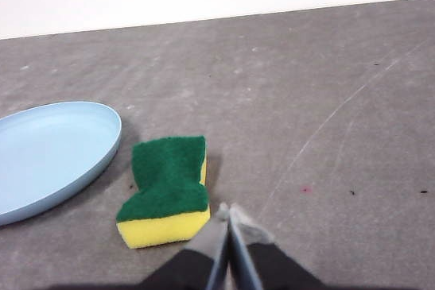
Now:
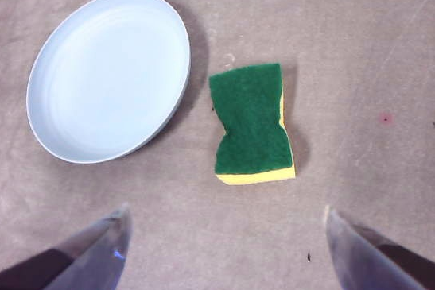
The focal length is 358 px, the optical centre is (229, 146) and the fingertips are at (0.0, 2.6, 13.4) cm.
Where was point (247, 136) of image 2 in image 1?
[162, 186]
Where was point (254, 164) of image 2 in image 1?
[165, 207]
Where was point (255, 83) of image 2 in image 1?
[179, 148]
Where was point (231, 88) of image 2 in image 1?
[154, 150]
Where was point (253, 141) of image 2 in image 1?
[167, 188]
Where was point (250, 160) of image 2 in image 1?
[161, 203]
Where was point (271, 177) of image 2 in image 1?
[182, 228]
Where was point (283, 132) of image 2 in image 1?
[201, 185]
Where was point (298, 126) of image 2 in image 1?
[220, 197]
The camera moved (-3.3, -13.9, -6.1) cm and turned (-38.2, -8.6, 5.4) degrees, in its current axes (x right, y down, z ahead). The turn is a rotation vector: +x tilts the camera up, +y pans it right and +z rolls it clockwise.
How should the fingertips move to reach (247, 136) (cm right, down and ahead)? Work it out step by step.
In image 1: (162, 186)
Lens distortion: small
Corrected for the turn = (162, 186) rotated by (38.2, 8.6, -5.4) degrees = (204, -70)
Parallax in y = -70 - 136 = -206 px
Pixels from centre = -70 - 146 = -216 px
Depth = (focal length * move down - pixels from centre * move ahead) / parallax = (358 * (-13.9) - (-216) * (-6.1)) / (-206) = (-4976.2 - 1317.6) / (-206) = -6293.8 / (-206) = 30.6 cm
Right of the camera = (x - centre x) * depth / focal length = (247 - 229) * 30.6 / 358 = 1.5 cm
Down from the camera = (y - centre y) * depth / focal length = (136 - 146) * 30.6 / 358 = -0.9 cm
From the fingertips = (right, down, depth) - fingertips = (1.5, -0.9, 30.6) - (0.0, 2.6, 13.4) = (1.5, -3.5, 17.2) cm
Would the fingertips close on that exact spot? no
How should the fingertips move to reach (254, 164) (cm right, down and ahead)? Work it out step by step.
In image 1: (165, 207)
Lens distortion: small
Corrected for the turn = (165, 207) rotated by (38.2, 8.6, -5.4) degrees = (211, -44)
Parallax in y = -44 - 164 = -208 px
Pixels from centre = -44 - 146 = -190 px
Depth = (focal length * move down - pixels from centre * move ahead) / parallax = (358 * (-13.9) - (-190) * (-6.1)) / (-208) = (-4976.2 - 1159) / (-208) = -6135.2 / (-208) = 29.5 cm
Right of the camera = (x - centre x) * depth / focal length = (254 - 229) * 29.5 / 358 = 2.1 cm
Down from the camera = (y - centre y) * depth / focal length = (164 - 146) * 29.5 / 358 = 1.5 cm
From the fingertips = (right, down, depth) - fingertips = (2.1, 1.5, 29.5) - (0.0, 2.6, 13.4) = (2.1, -1.1, 16.1) cm
Would the fingertips close on that exact spot? no
